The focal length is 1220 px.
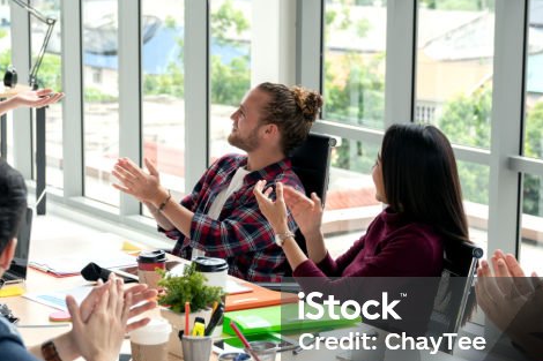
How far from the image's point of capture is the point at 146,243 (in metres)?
6.69

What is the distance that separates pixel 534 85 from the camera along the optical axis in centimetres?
473

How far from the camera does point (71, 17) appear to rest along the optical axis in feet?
23.8

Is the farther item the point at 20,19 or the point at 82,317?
the point at 20,19

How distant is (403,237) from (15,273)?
1047 millimetres

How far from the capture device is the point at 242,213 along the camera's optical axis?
3718 millimetres

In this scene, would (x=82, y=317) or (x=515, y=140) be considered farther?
(x=515, y=140)

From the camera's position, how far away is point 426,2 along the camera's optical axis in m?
5.15

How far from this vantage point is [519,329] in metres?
2.52

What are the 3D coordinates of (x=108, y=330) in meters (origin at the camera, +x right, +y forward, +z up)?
(-0.30, 2.23, -0.28)

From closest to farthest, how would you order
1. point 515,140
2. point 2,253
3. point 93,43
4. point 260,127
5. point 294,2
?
point 2,253, point 260,127, point 515,140, point 294,2, point 93,43

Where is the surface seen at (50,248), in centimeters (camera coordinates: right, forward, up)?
(-120, 655, -37)

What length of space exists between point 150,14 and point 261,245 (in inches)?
129

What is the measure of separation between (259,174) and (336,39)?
1960 millimetres

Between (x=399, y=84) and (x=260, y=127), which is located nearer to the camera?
(x=260, y=127)

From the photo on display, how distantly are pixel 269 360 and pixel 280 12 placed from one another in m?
3.21

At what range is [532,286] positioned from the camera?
8.32 feet

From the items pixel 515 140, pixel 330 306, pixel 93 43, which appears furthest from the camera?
pixel 93 43

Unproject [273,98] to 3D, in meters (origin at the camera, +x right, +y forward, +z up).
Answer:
(0.00, 3.70, 0.25)

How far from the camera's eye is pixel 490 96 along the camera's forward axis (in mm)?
4880

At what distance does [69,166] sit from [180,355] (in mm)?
5017

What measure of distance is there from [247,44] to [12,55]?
8.07ft

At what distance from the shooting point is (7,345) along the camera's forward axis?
1896 millimetres
